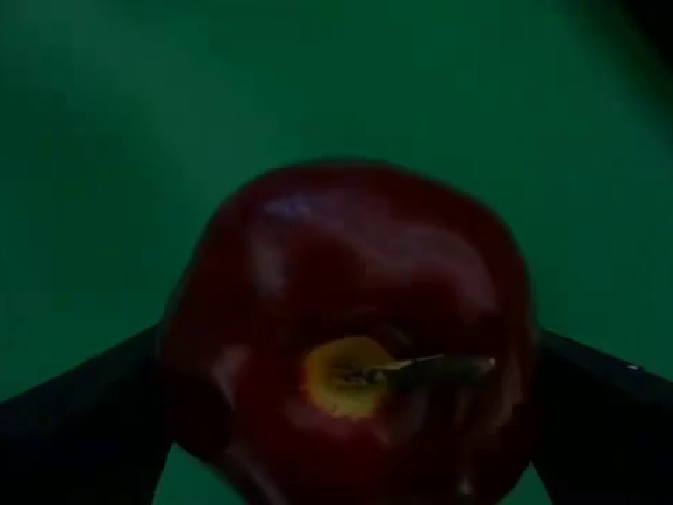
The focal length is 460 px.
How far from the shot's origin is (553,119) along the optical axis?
0.14 meters

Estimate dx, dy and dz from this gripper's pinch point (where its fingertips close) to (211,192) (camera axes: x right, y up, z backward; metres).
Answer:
(-0.044, 0.039, -0.038)

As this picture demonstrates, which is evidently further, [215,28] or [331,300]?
[215,28]

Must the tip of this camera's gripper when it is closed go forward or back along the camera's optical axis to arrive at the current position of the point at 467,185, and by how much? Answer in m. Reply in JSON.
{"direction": "forward", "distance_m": 0.031}

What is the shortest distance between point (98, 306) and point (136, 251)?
24 millimetres

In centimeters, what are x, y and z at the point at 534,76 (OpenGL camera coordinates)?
(5.8, 5.1, -13.8)

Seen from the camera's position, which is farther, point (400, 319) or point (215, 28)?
point (215, 28)

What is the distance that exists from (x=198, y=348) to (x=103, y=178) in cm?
10.8

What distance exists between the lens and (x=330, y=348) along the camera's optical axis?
6.5 centimetres

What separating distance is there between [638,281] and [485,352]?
94 millimetres

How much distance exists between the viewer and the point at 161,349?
0.08m

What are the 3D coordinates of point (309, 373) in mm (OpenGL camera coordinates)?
(-4, -17, -65)

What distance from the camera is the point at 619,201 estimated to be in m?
0.14

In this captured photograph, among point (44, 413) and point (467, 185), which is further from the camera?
point (467, 185)

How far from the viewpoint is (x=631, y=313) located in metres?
0.14

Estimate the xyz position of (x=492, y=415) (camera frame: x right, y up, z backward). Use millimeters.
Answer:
(23, -24, -68)

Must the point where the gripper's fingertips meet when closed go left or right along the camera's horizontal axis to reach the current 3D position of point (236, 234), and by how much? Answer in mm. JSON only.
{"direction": "left", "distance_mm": 18}

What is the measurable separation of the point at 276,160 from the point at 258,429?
9.8cm

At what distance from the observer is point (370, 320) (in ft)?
0.21

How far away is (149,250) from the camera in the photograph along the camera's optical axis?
0.491ft

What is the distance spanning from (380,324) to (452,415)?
0.02 meters

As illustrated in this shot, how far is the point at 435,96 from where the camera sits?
0.461 ft

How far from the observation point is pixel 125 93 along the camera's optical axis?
0.490 feet

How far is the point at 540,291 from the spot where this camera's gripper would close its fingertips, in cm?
6.5

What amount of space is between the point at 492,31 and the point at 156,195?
0.12 metres
